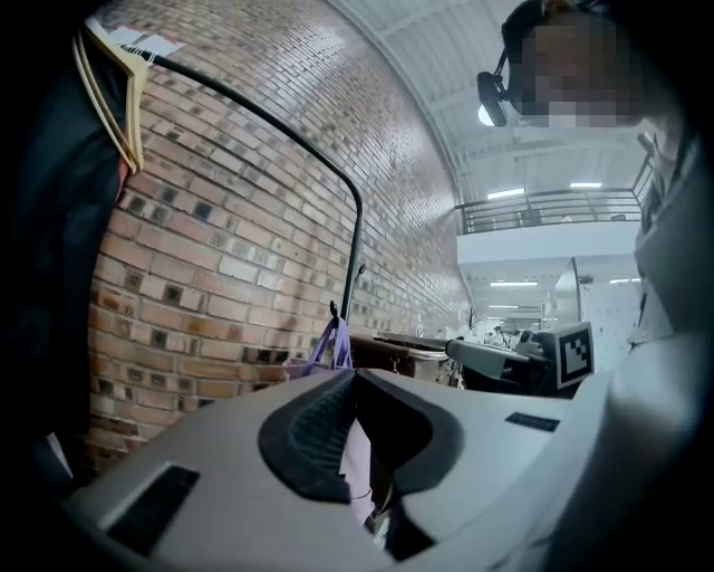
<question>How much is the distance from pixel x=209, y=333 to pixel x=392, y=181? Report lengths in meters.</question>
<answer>1.405 m</answer>
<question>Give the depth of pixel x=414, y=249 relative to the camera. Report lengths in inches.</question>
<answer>56.2 in</answer>
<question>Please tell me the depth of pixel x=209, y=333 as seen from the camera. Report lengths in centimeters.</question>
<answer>37.7 cm</answer>
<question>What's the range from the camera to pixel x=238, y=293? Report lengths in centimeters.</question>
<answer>44.6 cm</answer>
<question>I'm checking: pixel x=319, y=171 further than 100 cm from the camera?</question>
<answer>Nope</answer>
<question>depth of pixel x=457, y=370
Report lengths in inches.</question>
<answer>25.3 in</answer>
